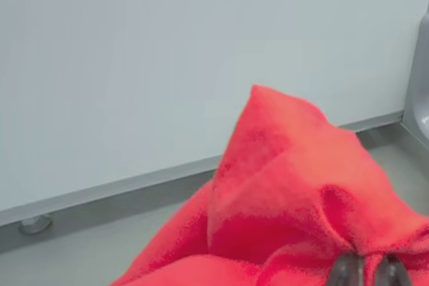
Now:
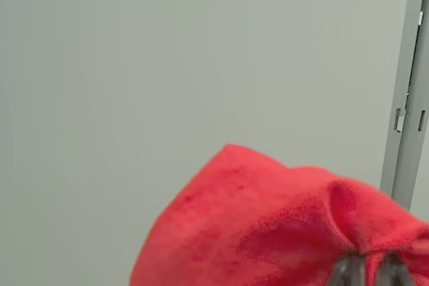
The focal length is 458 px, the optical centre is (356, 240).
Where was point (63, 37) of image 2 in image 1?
out of view
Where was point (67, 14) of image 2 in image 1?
out of view
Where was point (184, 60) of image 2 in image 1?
out of view
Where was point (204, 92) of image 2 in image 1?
out of view
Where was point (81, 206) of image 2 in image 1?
out of view
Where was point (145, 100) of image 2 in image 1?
out of view
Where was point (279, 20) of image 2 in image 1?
out of view
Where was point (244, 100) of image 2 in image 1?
out of view
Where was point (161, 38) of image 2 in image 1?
out of view
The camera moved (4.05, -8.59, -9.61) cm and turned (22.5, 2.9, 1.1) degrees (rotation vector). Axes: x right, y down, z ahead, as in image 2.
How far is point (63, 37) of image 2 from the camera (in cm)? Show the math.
Match in image 1: out of view, so can't triangulate
Depth by eye ≈ 43.6 cm
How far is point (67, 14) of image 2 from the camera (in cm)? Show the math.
Match in image 1: out of view, so can't triangulate
Depth by eye ≈ 43.0 cm
